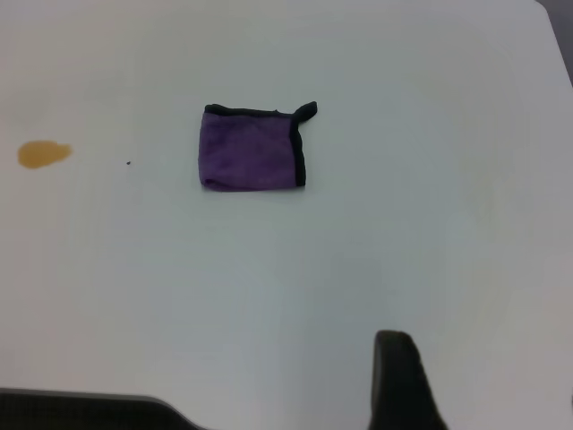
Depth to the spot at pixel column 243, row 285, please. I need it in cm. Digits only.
51.7
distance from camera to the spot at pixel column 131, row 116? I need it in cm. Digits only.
62.7
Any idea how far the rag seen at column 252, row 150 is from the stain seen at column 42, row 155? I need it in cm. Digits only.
22.6
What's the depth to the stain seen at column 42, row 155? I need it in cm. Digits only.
59.3
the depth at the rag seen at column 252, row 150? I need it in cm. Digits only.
58.9
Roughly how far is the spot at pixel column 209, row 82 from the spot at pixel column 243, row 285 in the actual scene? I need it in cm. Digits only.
27.3
